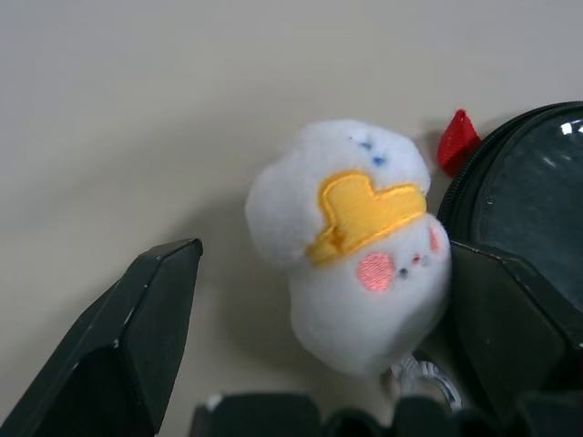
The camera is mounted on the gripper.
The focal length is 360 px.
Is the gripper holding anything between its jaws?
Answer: No, its jaws are open on either side of a small plush toy, and it doesn't seem to be gripping it.
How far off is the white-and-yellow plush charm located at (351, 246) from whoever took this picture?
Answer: I'd estimate 8.1 cm.
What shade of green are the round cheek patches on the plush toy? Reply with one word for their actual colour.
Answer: Pink
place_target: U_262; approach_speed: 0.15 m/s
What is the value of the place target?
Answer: U_262
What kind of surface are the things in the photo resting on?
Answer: They are resting on a plain, smooth, off-white surface.
